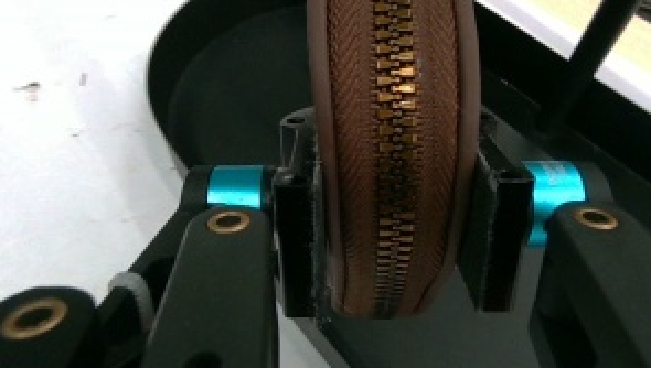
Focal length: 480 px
camera to the spot at pixel x=429, y=56 distance pls
A rough figure will do. Reply in plain English. Relative to the camera, the spot at pixel x=429, y=56 sits at a depth of 9 centimeters.
What's the depth to the brown zip pouch near x=391, y=76? A rough figure will do. Reply in plain English. The estimated depth of the brown zip pouch near x=391, y=76 from the camera is 9 centimeters.
camera to the spot at pixel x=104, y=285 distance pls
A rough figure will do. Reply in plain English. From the lens, the spot at pixel x=104, y=285 is about 17 centimeters away.
Please tell me the depth of the spot at pixel x=471, y=38 as seen from the camera. A rough figure will do. Reply in plain English. Measured from the camera, the spot at pixel x=471, y=38 is 9 centimeters away.
At what distance from the camera does the spot at pixel x=186, y=67 appear? A rough figure will do. Reply in plain English. The distance between the lens and the spot at pixel x=186, y=67 is 23 centimeters.
Pick the farther one: the spot at pixel x=217, y=113 or the spot at pixel x=144, y=3. Reply in plain English. In this photo, of the spot at pixel x=217, y=113 and the spot at pixel x=144, y=3, the more distant one is the spot at pixel x=144, y=3.
The spot at pixel x=104, y=285 is how far from the brown zip pouch near x=391, y=76? A rough figure will do. Reply in plain English. Taking depth into account, the brown zip pouch near x=391, y=76 and the spot at pixel x=104, y=285 are 14 centimeters apart.
How far off is the spot at pixel x=144, y=3 from the spot at pixel x=186, y=67? A rough figure will do. Reply in plain English. The straight-line distance between the spot at pixel x=186, y=67 and the spot at pixel x=144, y=3 is 7 centimeters.
